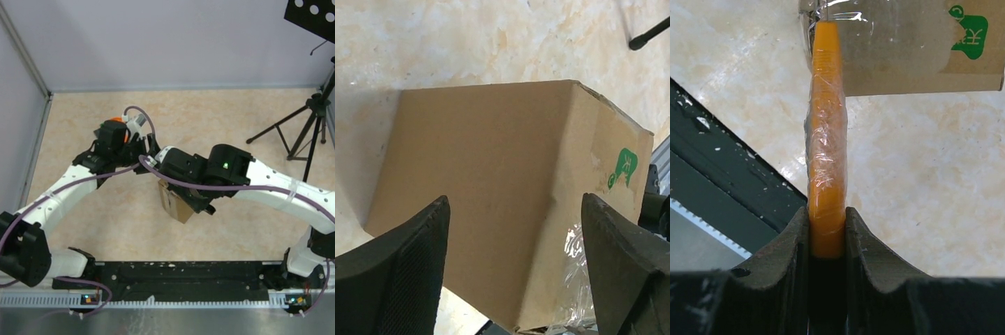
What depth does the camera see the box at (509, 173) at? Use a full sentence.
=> In this image, the depth of the box at (509, 173) is roughly 0.171 metres.
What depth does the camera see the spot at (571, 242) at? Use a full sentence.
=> In this image, the depth of the spot at (571, 242) is roughly 0.168 metres.
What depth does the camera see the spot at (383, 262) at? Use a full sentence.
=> In this image, the depth of the spot at (383, 262) is roughly 0.079 metres.
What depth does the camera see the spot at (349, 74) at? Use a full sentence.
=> In this image, the depth of the spot at (349, 74) is roughly 0.261 metres.
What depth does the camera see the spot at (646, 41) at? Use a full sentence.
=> In this image, the depth of the spot at (646, 41) is roughly 0.507 metres.
